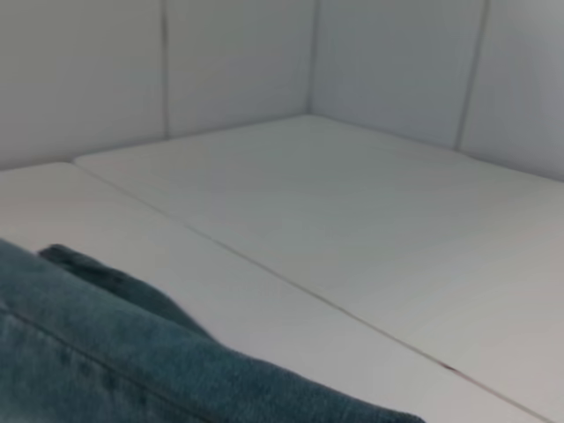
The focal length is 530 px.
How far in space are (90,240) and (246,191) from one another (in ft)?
0.811

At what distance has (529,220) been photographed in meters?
0.746

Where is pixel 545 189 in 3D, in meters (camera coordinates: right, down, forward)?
(0.418, -0.037, 0.874)

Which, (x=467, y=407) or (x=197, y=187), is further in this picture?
(x=197, y=187)

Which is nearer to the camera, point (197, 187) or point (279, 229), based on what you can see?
point (279, 229)

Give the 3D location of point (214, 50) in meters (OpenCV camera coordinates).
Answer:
(-0.139, -0.307, 1.014)

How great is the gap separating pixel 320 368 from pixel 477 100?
0.744 metres

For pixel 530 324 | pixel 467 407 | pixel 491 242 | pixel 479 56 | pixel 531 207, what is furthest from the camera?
pixel 479 56

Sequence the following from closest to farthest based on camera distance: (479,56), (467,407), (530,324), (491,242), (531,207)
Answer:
(467,407) → (530,324) → (491,242) → (531,207) → (479,56)

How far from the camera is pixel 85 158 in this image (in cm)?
90.6

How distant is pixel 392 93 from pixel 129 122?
0.536 meters

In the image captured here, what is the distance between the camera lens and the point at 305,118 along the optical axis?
1263 millimetres

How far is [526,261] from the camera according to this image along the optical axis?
2.055 feet

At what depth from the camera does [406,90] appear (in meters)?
1.098

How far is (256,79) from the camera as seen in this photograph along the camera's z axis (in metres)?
1.115

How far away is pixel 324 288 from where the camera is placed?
54.6cm

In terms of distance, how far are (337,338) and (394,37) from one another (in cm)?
79.1

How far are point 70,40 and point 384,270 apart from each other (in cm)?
59.3

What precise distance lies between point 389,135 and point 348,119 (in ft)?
0.359

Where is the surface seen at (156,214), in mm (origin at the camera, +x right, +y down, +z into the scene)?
(-173, 2, 703)

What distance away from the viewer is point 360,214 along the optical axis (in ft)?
2.416

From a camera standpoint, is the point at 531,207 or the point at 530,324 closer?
the point at 530,324

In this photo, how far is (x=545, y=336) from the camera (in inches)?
19.14
